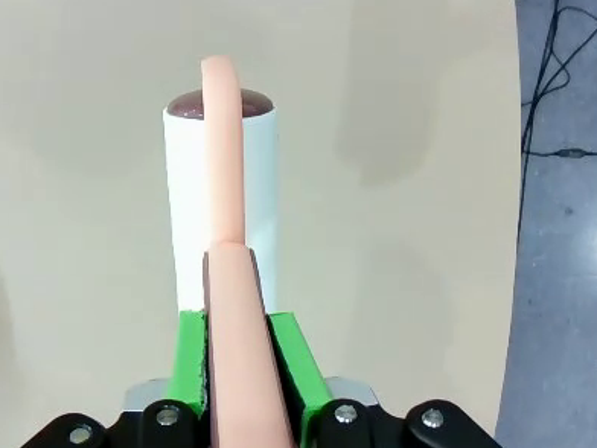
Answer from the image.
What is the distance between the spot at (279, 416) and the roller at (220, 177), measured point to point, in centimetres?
~8.2 cm.
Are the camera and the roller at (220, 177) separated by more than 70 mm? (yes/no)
Yes.
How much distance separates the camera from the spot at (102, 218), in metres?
~0.419 m.
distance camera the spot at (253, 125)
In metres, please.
~0.183 m.
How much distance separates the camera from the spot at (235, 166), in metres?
~0.173 m.
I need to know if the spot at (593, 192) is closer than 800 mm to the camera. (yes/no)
No.
